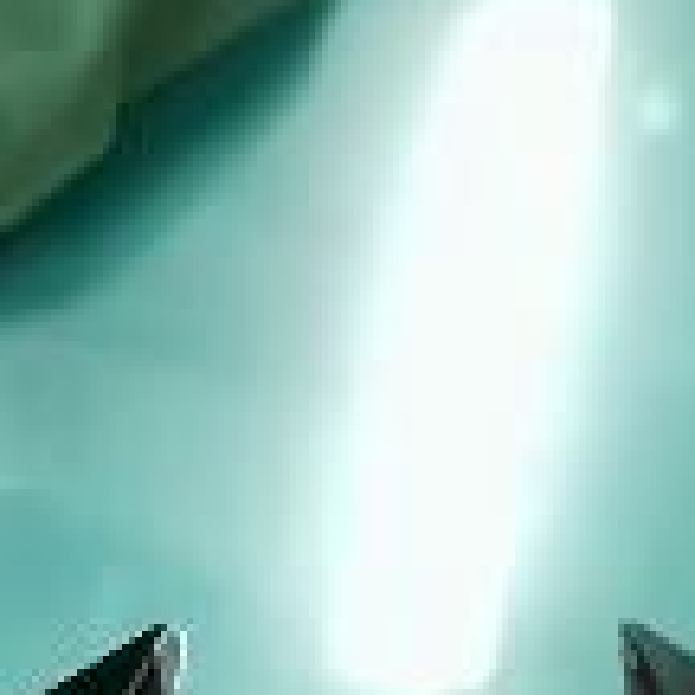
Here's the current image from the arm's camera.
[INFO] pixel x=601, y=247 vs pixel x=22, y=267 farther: pixel x=22, y=267
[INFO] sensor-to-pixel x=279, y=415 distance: 12.5 inches
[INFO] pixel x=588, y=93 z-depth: 11.4 inches
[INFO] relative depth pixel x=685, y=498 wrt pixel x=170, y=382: -1.7 inches
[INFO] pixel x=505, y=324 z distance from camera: 11.7 inches
